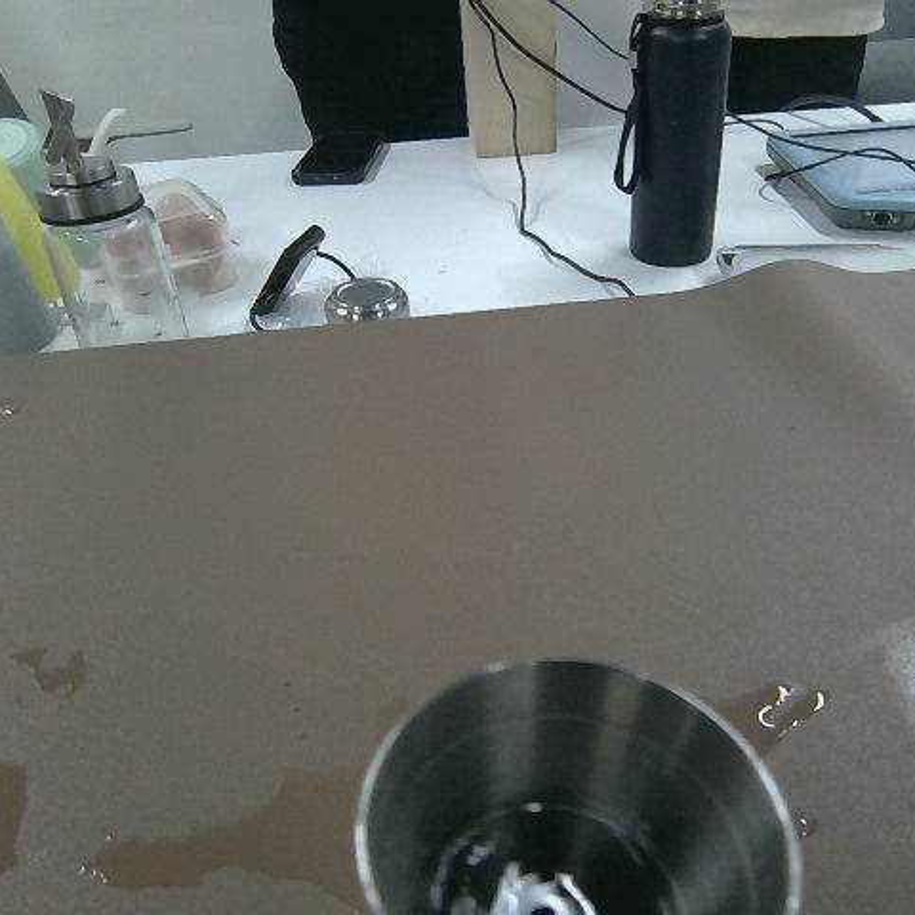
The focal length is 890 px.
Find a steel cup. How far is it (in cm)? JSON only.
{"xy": [576, 811], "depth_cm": 21.3}
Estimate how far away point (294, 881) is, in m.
0.21
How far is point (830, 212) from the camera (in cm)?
80.8
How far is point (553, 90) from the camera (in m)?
0.98
